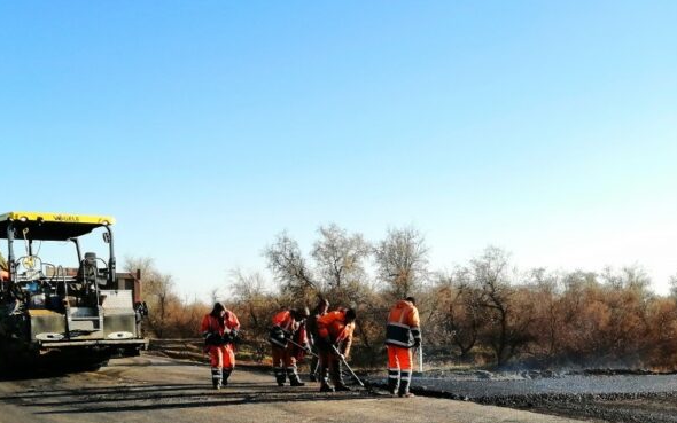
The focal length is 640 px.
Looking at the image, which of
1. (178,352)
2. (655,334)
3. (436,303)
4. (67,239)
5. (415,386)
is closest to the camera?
(415,386)

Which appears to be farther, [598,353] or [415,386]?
[598,353]

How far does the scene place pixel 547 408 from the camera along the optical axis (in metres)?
9.36

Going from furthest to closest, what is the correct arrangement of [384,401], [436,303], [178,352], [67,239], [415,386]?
1. [436,303]
2. [178,352]
3. [67,239]
4. [415,386]
5. [384,401]

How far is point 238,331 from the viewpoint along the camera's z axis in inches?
471

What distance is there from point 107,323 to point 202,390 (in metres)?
2.83

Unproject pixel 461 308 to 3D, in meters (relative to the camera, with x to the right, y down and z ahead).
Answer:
(7.98, 6.38, 42.42)

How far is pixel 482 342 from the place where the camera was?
136ft

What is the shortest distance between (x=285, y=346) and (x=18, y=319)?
5166 mm

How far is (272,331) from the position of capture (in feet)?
40.2

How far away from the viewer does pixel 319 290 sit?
44.1m

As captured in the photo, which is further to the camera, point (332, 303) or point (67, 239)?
point (332, 303)

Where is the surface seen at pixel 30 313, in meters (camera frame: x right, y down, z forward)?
(-5.84, 1.94, 11.76)

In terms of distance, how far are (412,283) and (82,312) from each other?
32180mm

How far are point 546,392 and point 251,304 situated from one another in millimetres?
35872

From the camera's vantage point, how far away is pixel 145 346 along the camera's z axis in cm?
1310

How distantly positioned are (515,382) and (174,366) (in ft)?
27.5

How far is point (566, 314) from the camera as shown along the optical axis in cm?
3917

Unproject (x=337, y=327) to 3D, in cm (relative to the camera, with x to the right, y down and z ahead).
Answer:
(-2, 207, 1142)

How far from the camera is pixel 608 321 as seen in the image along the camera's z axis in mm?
36483

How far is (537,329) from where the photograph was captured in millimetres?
39746

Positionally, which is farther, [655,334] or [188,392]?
[655,334]

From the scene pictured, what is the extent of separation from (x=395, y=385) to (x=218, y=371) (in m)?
3.15
